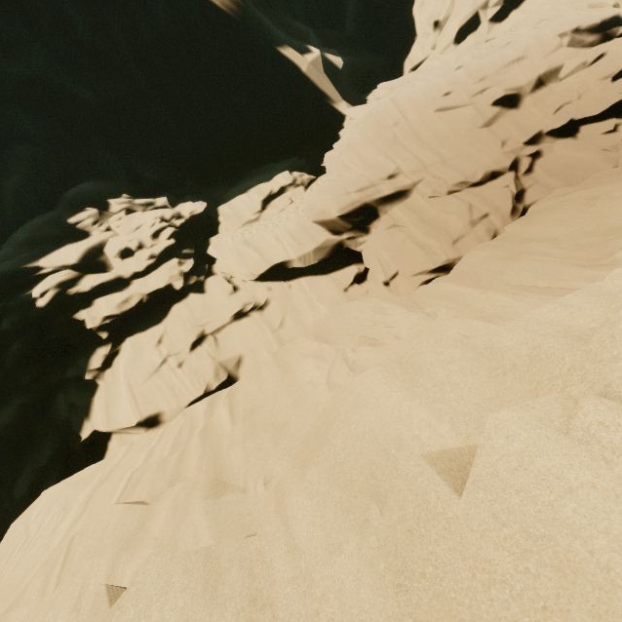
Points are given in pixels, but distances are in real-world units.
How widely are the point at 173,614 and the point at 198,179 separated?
58.5 feet

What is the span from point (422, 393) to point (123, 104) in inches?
768

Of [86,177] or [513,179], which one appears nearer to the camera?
[513,179]

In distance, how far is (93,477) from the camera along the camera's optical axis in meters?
6.51

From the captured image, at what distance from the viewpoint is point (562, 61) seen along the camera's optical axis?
1185cm

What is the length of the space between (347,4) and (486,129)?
1764 centimetres

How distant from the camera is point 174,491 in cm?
411

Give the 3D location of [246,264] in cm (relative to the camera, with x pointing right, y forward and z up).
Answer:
(-246, 1184, 176)

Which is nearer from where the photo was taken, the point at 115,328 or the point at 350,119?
the point at 115,328

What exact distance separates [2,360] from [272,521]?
535 inches

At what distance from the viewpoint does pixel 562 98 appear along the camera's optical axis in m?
11.8

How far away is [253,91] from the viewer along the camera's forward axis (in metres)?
16.0

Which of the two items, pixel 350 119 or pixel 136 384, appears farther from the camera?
pixel 350 119

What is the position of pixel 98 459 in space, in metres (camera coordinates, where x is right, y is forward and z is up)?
(-6.70, 9.85, -4.70)

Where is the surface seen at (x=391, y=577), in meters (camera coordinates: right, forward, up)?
(0.35, 1.35, -1.15)

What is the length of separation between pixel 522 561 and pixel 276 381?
13.7ft

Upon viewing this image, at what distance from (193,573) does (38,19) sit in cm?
1998

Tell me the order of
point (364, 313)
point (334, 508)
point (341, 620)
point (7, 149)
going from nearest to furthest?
point (341, 620) < point (334, 508) < point (364, 313) < point (7, 149)

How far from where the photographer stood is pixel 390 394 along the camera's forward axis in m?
2.00

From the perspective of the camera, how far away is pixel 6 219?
13.1 meters

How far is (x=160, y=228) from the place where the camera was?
503 inches

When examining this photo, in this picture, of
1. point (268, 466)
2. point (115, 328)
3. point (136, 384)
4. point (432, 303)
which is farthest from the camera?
point (115, 328)

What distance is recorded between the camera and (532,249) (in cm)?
603
